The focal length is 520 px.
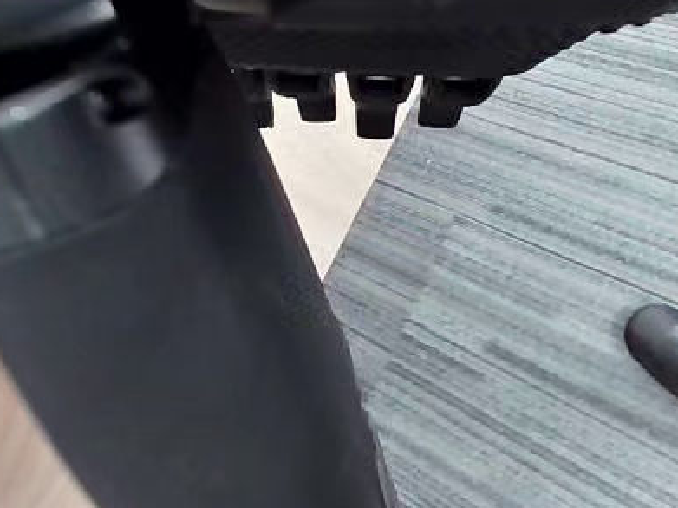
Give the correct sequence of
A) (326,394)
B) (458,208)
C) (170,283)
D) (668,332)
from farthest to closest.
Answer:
(458,208) → (668,332) → (326,394) → (170,283)

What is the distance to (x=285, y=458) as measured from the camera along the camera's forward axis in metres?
0.080

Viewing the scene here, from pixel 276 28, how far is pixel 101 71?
25 mm

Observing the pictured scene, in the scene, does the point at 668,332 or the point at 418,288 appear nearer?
the point at 668,332

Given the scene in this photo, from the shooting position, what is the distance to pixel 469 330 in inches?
24.67

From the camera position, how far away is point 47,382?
0.215ft

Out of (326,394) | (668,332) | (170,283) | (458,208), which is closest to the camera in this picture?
(170,283)

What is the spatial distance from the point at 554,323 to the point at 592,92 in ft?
0.912

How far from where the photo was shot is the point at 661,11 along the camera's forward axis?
6.0 cm

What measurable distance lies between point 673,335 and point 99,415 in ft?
1.936

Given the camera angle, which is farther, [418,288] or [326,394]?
[418,288]

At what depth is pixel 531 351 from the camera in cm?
60.0

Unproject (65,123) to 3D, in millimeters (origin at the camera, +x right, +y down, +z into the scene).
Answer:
(-26, -12, 49)

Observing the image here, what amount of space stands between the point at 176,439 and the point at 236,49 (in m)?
0.055

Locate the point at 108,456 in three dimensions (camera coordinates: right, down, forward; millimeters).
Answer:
(-30, 26, 73)

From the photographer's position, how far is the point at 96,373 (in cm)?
6.5

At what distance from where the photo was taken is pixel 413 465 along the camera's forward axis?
629mm

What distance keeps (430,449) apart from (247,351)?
603 millimetres

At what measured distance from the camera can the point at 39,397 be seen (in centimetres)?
6.8

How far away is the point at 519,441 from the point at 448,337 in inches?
5.10

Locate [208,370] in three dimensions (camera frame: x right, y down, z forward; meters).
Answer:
(-0.016, 0.014, 0.069)

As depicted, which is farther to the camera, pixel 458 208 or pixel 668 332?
pixel 458 208

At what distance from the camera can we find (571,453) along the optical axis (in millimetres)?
574
